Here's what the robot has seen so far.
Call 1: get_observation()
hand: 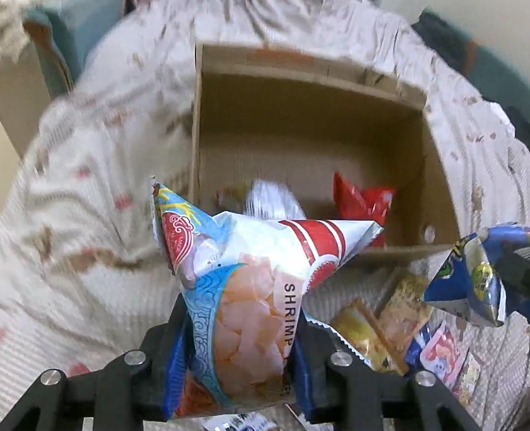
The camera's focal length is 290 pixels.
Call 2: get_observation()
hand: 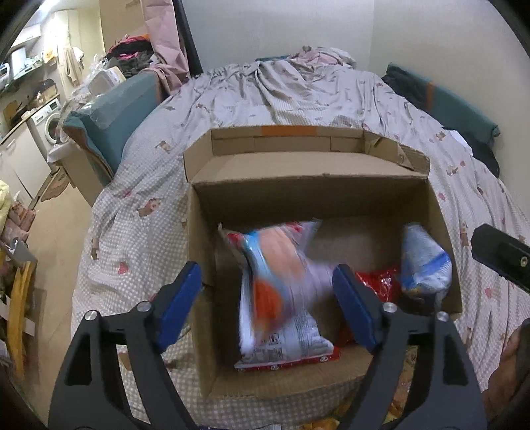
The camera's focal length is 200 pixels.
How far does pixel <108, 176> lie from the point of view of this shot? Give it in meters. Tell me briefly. It's roughly 0.349 metres from the lens.
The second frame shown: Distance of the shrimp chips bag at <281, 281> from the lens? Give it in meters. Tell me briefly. Its depth is about 0.171 metres.
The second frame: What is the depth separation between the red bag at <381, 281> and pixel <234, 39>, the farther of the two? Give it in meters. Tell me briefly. Around 0.820 metres, I think.
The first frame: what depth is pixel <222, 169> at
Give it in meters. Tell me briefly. Pixel <222, 169> sits about 0.337 metres away.
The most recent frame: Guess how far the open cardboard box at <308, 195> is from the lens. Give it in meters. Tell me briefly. That's 0.209 metres.
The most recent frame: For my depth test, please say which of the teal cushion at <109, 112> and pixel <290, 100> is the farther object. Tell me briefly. It would be pixel <290, 100>.
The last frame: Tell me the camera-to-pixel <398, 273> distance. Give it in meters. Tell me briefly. About 0.200 metres from the camera.
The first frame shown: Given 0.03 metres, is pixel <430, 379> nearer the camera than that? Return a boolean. false
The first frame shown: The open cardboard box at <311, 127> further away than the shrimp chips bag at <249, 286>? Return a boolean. true
